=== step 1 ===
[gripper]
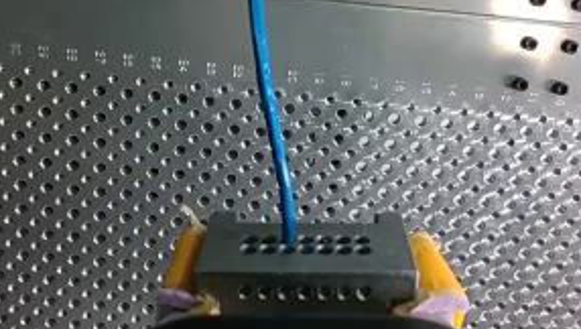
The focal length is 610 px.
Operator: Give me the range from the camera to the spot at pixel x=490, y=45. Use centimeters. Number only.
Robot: 43.9
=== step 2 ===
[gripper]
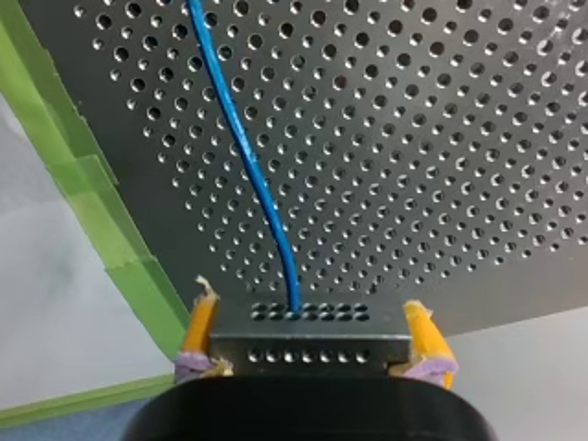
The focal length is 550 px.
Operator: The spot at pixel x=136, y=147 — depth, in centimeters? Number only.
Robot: 37.7
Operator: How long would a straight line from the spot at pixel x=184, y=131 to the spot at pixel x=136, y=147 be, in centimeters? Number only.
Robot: 3.6
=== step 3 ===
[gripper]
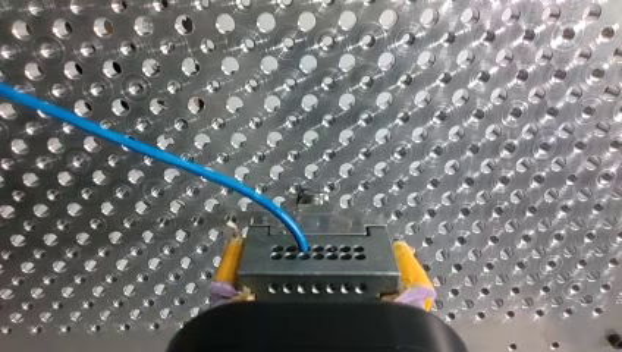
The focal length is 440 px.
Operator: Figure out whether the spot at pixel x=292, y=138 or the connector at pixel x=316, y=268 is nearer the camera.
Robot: connector at pixel x=316, y=268
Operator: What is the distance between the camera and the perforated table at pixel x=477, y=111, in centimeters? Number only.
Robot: 23.8
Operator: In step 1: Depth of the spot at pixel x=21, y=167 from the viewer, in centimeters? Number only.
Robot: 47.1
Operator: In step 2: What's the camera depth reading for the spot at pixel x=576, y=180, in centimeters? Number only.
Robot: 37.5
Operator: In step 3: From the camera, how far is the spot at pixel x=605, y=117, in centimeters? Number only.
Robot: 24.1
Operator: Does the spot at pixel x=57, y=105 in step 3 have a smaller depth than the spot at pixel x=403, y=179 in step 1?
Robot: Yes.
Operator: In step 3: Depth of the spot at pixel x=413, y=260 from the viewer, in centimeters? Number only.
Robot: 12.5
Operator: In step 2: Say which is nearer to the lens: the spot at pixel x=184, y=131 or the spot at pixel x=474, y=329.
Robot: spot at pixel x=184, y=131
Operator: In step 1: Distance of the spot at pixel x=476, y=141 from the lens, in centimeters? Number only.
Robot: 46.2
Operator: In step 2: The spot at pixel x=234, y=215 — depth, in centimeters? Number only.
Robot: 40.4
